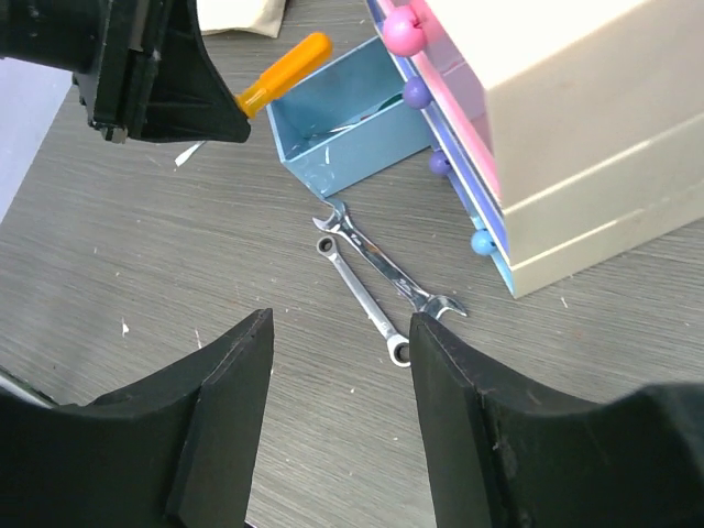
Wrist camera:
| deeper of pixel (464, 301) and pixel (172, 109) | Pixel (464, 301) |
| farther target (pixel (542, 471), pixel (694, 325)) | Pixel (694, 325) |
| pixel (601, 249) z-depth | 11 inches |
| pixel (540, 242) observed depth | 9 inches |
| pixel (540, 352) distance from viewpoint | 12 inches |
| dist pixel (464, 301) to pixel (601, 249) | 4 inches |
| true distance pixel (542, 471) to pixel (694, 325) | 12 inches |
